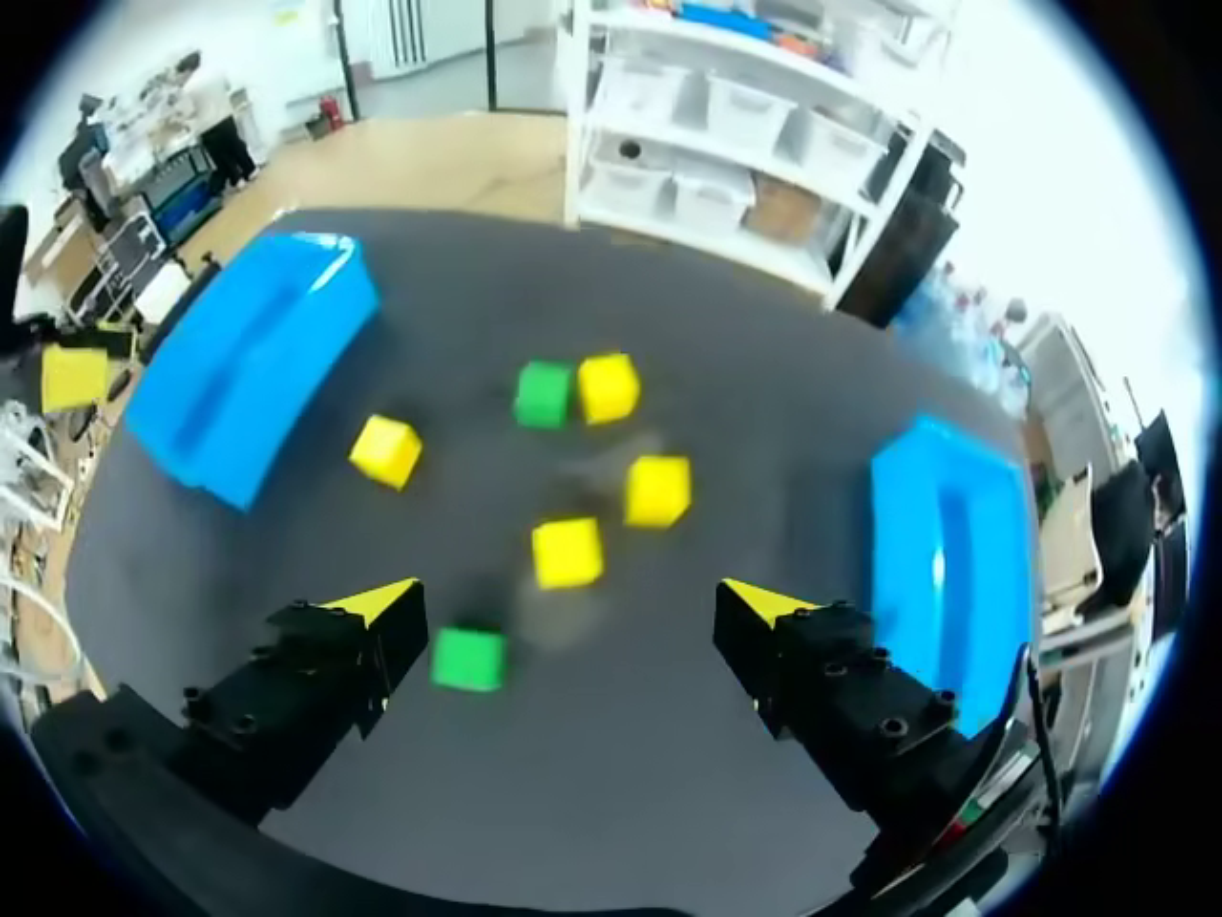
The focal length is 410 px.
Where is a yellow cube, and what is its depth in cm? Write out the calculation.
Location: (608, 388)
Edges: (605, 356), (613, 421)
Apparent size = √((613 − 605)² + (421 − 356)²) = 65 px
Real size ≈ 4.3 cm
Depth = focal length × real size / apparent size = 410 × 4.3 / 65 = 27.1 cm
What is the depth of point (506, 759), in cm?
17.2
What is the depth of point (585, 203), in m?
1.341
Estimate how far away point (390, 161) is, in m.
1.821
